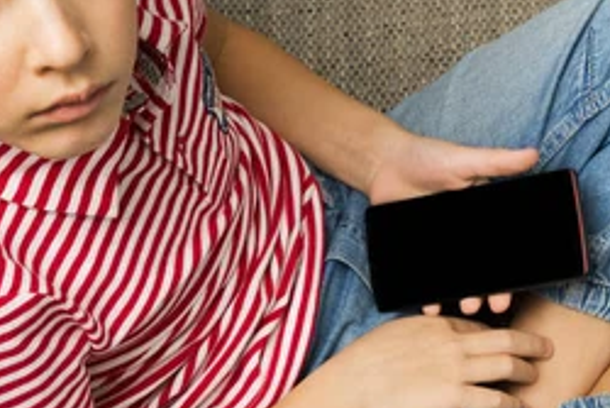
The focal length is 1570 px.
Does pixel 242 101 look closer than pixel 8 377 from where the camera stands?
No

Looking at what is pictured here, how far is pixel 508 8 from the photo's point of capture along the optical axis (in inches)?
49.5

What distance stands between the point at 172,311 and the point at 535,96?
0.30 meters

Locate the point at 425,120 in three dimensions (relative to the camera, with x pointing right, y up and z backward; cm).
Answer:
(9, 6, -117)

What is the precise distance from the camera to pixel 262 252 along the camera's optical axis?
3.51 feet

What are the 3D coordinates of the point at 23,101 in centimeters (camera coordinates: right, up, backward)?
(-14, 5, -80)

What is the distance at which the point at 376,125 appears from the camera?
3.73 feet

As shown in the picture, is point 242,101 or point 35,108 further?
point 242,101

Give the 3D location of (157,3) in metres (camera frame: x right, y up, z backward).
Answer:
(-0.10, 0.13, -1.02)

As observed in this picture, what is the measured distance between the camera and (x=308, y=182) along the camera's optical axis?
1125mm

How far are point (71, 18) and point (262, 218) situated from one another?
1.06 ft

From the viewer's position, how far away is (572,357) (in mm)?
1093

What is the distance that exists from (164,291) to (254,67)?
246mm

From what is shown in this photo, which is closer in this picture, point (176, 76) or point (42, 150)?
point (42, 150)

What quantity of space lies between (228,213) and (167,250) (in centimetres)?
7

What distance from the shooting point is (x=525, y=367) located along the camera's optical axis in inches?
41.9

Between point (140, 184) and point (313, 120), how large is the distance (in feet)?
0.73

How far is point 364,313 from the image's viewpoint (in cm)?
111

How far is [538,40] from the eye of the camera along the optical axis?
1.11 meters

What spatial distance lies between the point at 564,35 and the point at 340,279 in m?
0.23

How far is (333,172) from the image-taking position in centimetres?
116
